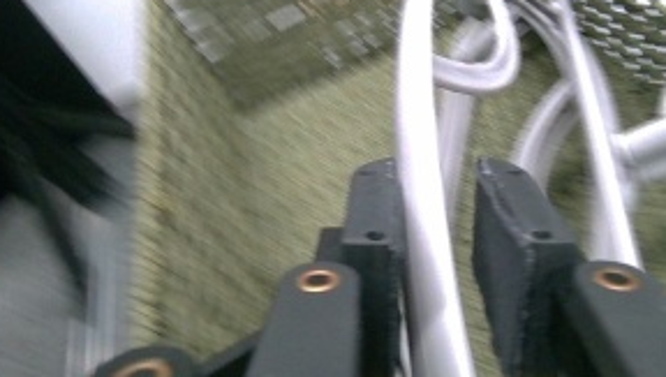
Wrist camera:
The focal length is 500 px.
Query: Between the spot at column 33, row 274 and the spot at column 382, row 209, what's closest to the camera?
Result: spot at column 382, row 209
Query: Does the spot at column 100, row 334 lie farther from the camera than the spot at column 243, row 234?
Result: yes
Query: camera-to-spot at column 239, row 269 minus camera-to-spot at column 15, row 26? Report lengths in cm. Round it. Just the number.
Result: -84
